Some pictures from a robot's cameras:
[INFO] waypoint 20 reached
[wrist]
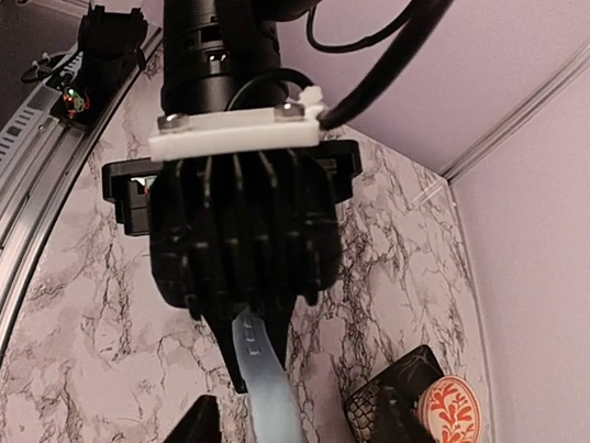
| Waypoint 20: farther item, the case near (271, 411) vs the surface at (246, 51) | the surface at (246, 51) |
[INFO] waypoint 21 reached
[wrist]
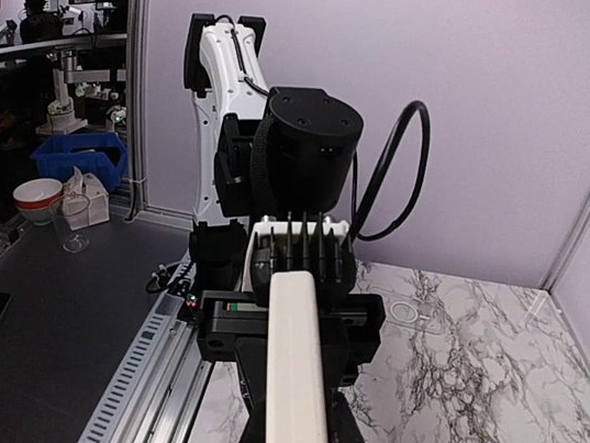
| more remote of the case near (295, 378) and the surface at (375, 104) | the surface at (375, 104) |
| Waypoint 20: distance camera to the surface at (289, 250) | 6.2 centimeters |
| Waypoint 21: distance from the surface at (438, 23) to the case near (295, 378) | 70.1 centimeters |
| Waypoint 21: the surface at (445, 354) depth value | 58.4 centimeters |
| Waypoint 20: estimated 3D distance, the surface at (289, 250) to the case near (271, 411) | 4.5 centimeters |
